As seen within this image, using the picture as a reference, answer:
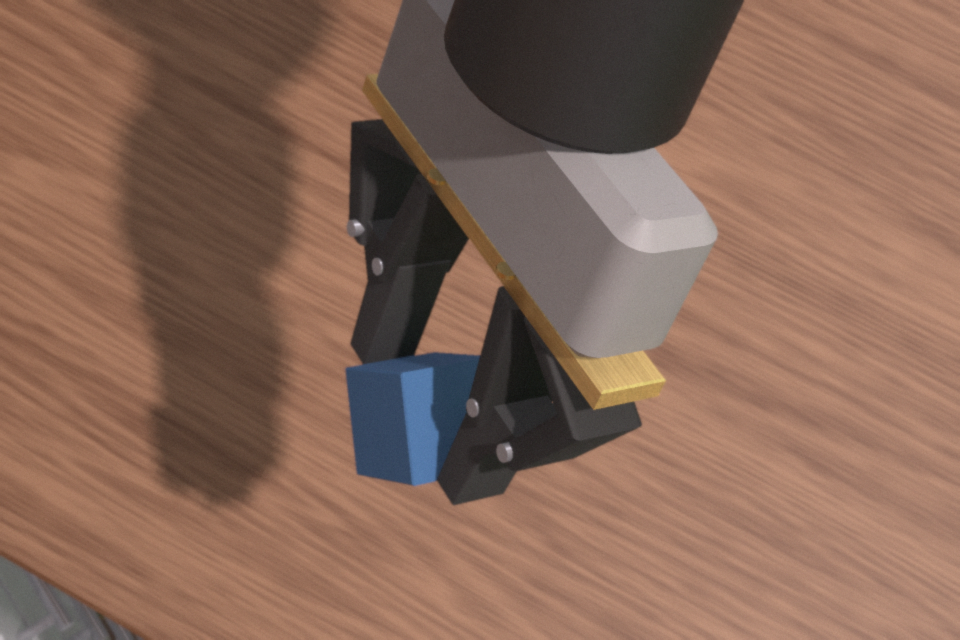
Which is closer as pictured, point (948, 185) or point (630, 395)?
point (630, 395)

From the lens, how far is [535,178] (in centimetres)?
37.6

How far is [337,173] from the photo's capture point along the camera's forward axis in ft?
2.374

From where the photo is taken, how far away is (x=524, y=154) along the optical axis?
37.8 cm

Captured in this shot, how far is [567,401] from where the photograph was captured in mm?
386

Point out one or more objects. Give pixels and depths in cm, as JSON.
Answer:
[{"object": "block", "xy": [408, 414], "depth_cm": 43.5}]

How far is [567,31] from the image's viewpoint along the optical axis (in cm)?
34.6

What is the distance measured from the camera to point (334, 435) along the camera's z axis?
2.281ft

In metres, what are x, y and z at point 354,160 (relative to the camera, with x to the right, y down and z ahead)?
(-0.033, -0.041, 0.447)

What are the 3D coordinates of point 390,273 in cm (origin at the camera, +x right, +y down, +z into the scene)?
(-2.3, -1.2, 44.1)

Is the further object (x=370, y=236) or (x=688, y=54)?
(x=370, y=236)

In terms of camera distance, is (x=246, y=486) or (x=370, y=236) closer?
(x=370, y=236)

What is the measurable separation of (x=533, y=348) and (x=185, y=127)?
361mm

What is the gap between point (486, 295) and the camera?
71.0 cm

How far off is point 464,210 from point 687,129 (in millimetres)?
337

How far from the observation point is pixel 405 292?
448 mm

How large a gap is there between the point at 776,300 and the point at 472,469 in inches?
12.39

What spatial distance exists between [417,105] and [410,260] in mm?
46
